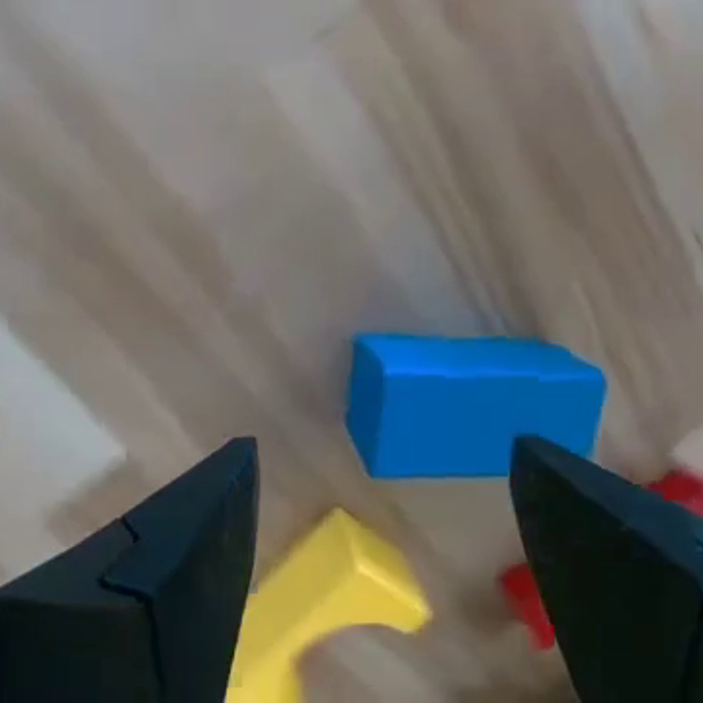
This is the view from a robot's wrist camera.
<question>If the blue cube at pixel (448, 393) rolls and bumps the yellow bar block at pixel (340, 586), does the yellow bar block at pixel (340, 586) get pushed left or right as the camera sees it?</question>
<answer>left</answer>
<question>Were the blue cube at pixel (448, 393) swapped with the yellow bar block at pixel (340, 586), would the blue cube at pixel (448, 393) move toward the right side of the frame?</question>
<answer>no</answer>
